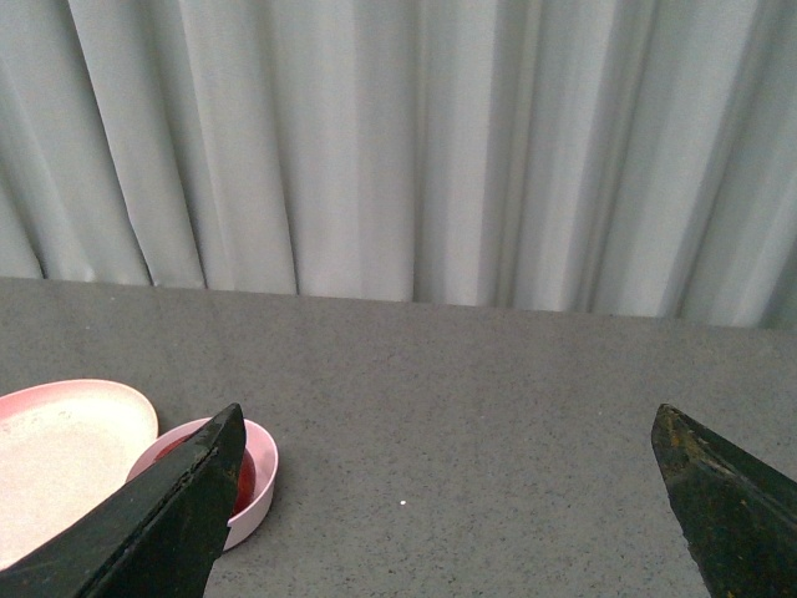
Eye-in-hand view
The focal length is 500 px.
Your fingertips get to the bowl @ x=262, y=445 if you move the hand 12.9 centimetres left, 25.3 centimetres down and 23.7 centimetres forward.
